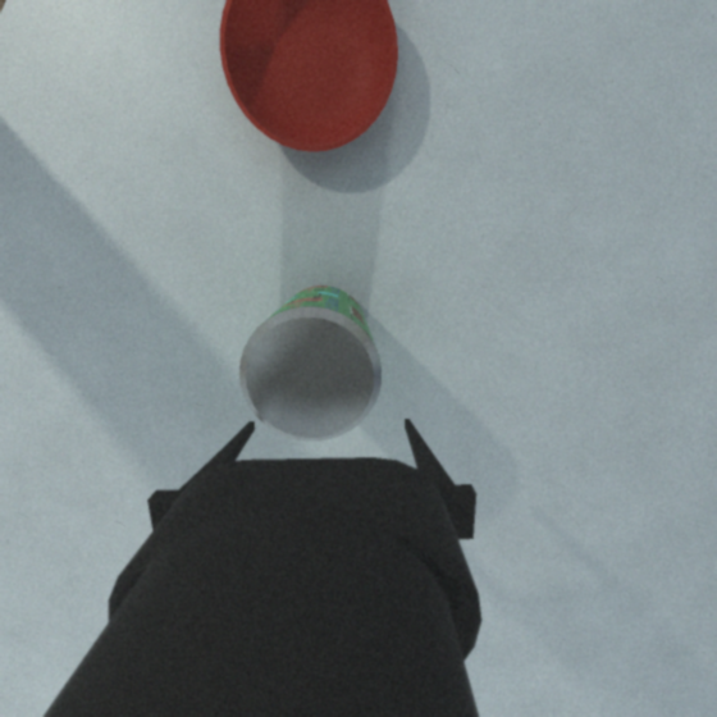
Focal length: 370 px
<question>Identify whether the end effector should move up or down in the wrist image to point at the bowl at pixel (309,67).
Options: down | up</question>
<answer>up</answer>
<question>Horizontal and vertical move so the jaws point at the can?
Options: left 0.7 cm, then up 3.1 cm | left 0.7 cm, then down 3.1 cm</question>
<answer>left 0.7 cm, then up 3.1 cm</answer>
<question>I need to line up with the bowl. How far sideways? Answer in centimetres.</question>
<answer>left 1.7 cm</answer>
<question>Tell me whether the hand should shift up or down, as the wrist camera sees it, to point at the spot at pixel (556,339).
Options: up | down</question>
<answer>up</answer>
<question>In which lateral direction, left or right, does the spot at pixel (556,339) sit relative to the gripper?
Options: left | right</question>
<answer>right</answer>
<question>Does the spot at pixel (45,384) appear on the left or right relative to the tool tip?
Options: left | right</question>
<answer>left</answer>
